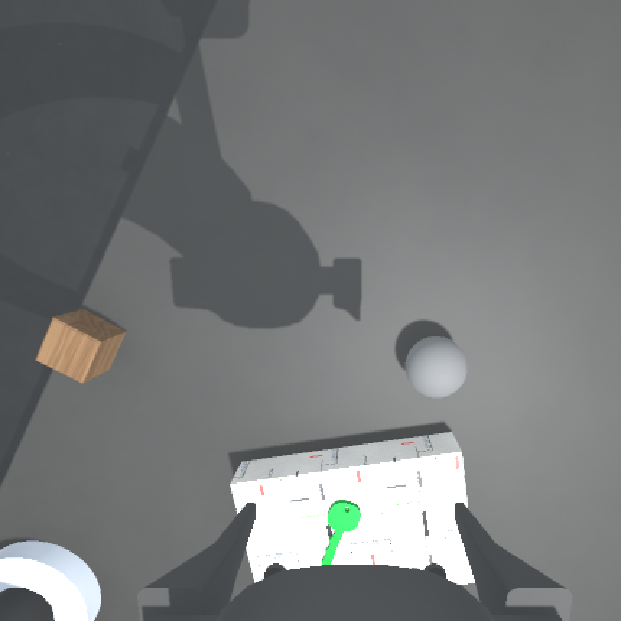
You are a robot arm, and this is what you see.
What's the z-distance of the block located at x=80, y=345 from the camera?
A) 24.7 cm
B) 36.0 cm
A
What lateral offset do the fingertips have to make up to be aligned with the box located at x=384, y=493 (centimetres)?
1.9 cm to the right.
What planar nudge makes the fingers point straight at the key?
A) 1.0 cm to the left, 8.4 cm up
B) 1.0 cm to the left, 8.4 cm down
B
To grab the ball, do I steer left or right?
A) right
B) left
A
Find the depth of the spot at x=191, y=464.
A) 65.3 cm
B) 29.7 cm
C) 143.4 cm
B
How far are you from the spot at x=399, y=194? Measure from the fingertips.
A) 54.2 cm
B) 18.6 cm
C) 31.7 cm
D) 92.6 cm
B
